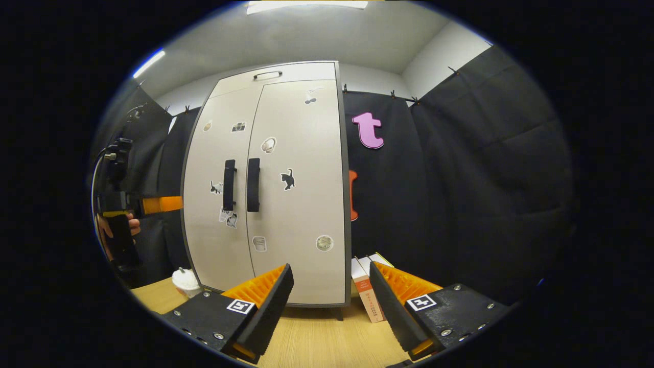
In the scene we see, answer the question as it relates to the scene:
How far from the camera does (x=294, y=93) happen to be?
0.434 meters

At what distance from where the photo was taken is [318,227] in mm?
383

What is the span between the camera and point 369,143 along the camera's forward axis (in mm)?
884

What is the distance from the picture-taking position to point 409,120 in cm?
93.1

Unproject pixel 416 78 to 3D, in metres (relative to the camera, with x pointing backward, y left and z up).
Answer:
(-1.358, -1.084, 1.524)

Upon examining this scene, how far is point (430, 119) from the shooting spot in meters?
0.833

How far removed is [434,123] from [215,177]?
116.7cm

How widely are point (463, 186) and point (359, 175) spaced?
0.581 m

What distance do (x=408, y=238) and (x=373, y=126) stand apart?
777 mm

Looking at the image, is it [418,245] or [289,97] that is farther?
[418,245]

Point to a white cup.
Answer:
(186, 282)

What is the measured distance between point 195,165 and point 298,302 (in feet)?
1.894

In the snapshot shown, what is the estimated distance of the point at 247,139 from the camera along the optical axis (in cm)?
41.1

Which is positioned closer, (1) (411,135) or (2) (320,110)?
(2) (320,110)

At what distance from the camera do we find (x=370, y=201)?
85.6 centimetres

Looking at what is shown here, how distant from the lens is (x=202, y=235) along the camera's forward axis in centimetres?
38.5

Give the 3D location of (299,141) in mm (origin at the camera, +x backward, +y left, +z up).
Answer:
(-408, 76, 137)

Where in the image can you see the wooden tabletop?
(317, 337)

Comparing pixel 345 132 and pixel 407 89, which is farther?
pixel 407 89
